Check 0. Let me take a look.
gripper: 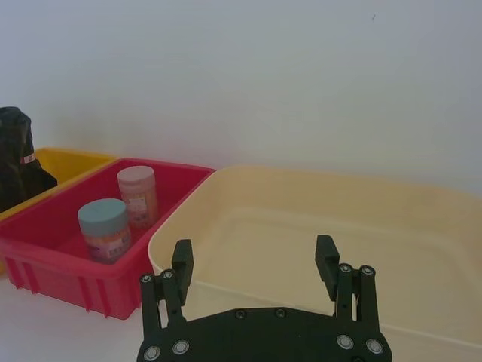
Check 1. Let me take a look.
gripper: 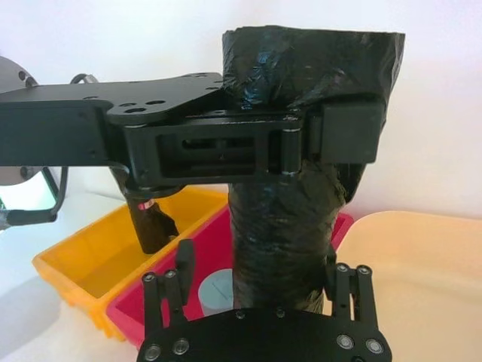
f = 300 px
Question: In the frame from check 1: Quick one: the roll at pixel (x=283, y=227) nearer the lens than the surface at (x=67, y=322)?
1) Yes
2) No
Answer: 1) Yes

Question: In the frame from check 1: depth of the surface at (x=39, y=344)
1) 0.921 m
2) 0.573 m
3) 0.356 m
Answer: 3) 0.356 m

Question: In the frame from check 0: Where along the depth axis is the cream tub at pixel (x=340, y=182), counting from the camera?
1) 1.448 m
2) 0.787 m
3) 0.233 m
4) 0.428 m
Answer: 4) 0.428 m

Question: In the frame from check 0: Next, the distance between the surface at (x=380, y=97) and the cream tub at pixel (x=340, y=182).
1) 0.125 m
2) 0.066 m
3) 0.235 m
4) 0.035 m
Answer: 1) 0.125 m

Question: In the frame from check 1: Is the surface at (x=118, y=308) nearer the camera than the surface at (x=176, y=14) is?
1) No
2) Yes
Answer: 2) Yes

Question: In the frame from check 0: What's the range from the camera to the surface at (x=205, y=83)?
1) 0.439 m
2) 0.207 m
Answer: 1) 0.439 m

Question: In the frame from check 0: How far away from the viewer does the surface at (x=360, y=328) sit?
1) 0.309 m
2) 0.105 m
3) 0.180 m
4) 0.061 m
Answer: 2) 0.105 m

